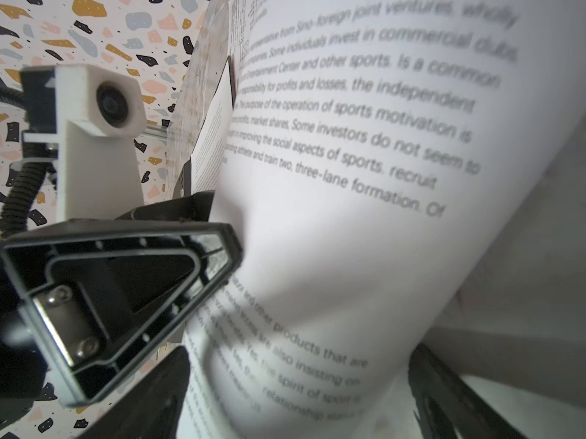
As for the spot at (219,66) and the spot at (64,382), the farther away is the spot at (219,66).
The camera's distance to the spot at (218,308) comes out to 9 centimetres.
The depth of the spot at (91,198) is 13 centimetres.
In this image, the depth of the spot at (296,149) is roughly 7 centimetres.
